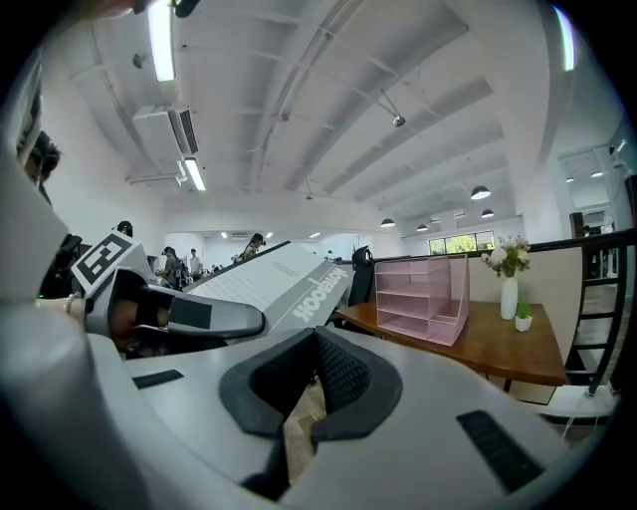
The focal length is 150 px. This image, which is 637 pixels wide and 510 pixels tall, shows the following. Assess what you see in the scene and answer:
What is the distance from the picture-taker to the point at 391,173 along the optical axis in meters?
4.162

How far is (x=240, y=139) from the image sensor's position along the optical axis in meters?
2.467

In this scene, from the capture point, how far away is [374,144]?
3070 millimetres

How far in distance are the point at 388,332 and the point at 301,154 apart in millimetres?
3968

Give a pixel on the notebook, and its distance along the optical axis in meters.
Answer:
(268,283), 0.176 meters

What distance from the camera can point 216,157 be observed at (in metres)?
2.745

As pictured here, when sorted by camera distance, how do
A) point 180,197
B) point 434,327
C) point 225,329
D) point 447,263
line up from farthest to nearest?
point 180,197, point 447,263, point 434,327, point 225,329

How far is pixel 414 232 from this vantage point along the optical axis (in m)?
6.099

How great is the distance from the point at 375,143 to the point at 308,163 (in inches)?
71.37

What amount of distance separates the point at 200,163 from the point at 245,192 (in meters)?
1.688

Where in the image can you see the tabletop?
(498,347)

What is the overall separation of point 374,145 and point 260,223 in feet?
12.984

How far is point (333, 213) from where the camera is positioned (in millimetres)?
5511

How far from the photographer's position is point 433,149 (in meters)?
2.809

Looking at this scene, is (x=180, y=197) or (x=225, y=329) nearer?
(x=225, y=329)

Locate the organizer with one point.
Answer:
[419,294]

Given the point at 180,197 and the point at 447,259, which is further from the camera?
the point at 180,197

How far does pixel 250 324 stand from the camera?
115 millimetres

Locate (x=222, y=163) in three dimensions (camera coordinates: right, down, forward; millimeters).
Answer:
(-2309, -2162, 3009)

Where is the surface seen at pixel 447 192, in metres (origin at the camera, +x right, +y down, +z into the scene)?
(4.833, -2.207, 4.320)
